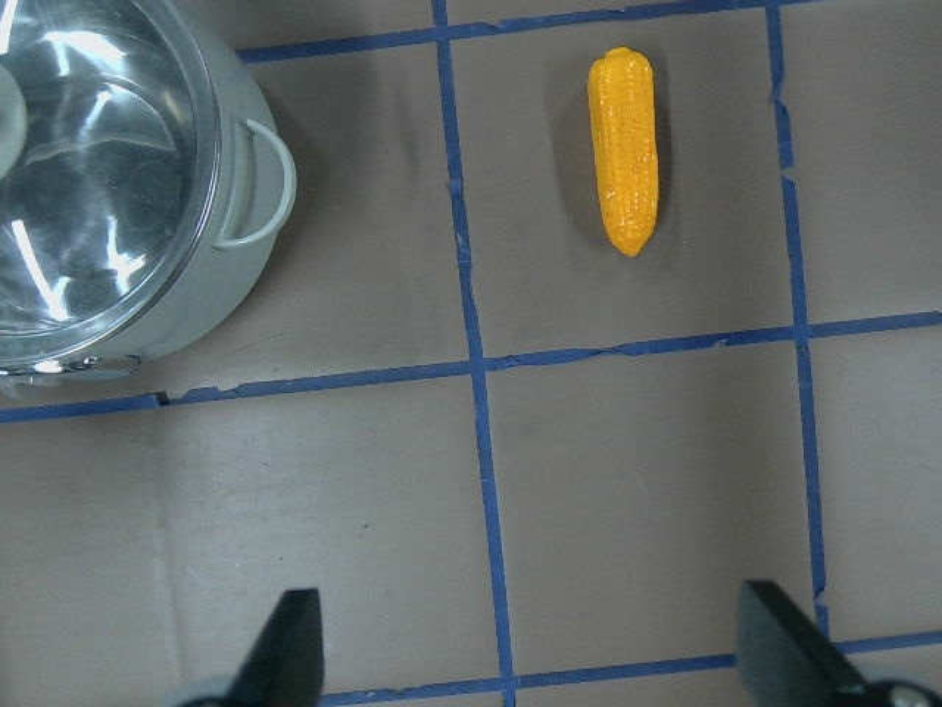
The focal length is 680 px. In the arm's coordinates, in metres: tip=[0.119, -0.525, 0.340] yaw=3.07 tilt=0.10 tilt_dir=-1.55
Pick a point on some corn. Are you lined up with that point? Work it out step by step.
Corn: pixel (626, 149)
Spot straight below the gripper: (497, 438)
Error right in the picture ~ 0.089 m
Error up in the picture ~ 0.196 m
Picture right, in the arm's axes = (cos(yaw), sin(yaw)) = (cos(3.07), sin(3.07)) = (-0.997, 0.072)
Picture up, in the arm's axes = (-sin(yaw), cos(yaw)) = (-0.072, -0.997)
Move = error right * picture right + error up * picture up = 0.089 * (-0.997, 0.072) + 0.196 * (-0.072, -0.997) = (-0.103, -0.189) m
Target = tip + move = (0.119, -0.525) + (-0.103, -0.189) = (0.016, -0.714) m
Length of the move = sqrt((-0.103)**2 + (-0.189)**2) = 0.215 m
Lined up (within 0.02 m)? 0.215 >= 0.02, so no
